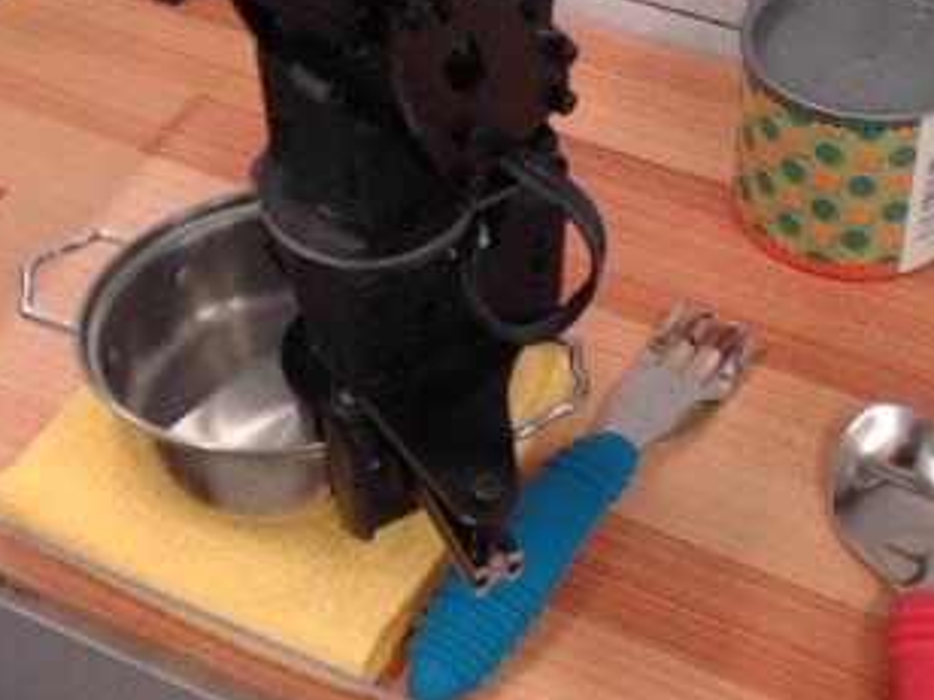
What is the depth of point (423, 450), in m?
0.350
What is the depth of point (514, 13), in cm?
29.0
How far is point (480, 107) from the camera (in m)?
0.299
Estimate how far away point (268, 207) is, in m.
0.324
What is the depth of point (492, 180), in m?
0.332
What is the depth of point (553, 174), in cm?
33.7
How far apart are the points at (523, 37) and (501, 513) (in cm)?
9.3
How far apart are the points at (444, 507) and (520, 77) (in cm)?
9.8
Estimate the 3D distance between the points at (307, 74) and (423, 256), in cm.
4.1
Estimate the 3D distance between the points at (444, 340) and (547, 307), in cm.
2.4
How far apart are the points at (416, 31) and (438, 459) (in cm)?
10.6
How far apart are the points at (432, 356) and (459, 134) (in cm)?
7.3
